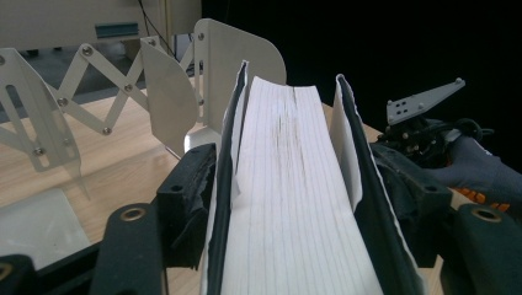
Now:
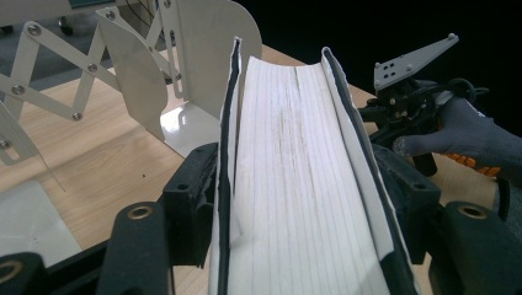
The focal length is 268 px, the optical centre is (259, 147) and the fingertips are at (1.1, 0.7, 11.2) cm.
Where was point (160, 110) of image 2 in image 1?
[186, 129]
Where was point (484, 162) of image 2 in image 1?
[494, 198]
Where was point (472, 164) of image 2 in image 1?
[482, 199]
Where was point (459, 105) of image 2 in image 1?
[467, 143]
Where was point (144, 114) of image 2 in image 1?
[166, 134]
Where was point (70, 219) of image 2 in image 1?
[90, 228]
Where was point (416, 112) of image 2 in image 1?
[427, 147]
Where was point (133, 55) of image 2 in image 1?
[165, 79]
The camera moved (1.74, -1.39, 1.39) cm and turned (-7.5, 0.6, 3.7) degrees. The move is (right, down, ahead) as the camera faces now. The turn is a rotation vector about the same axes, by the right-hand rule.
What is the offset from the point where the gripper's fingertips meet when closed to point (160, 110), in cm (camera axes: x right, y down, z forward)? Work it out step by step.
Same point in image 1: (186, 129)
Lens distortion: small
With the camera's turn undone = (186, 129) rotated by (7.5, -0.6, -3.7) degrees = (180, 98)
Disparity in x = 180 - 160 = 20 px
Pixels from centre = 180 - 259 = -79 px
Depth = (focal length × move right - pixels from centre × move ahead) / disparity = (268 × 1.74 - (-79) × 1.39) / 20 = (466.32 - (-109.81)) / 20 = 576.13 / 20 = 28.8 cm
Right of the camera = (x - centre x) × depth / focal length = (160 - 259) × 28.8 / 268 = -10.6 cm
Down from the camera = (y - centre y) × depth / focal length = (110 - 147) × 28.8 / 268 = -4.0 cm
Offset = (right, down, depth) - fingertips = (-10.6, -4.0, 28.8) - (1.1, 0.7, 11.2) = (-11.7, -4.7, 17.6) cm
Between the fingers? no
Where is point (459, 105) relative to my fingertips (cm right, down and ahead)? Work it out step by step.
Same point in image 1: (467, 143)
Lens distortion: small, but the point shifts too little to triangulate reliably
Estimated depth ≈ 28.1 cm
Right of the camera ≈ 21.3 cm
Down from the camera ≈ -4.5 cm
Offset = (right, down, depth) - fingertips = (21.3, -4.5, 28.1) - (1.1, 0.7, 11.2) = (20.2, -5.2, 16.9) cm
Between the fingers? no
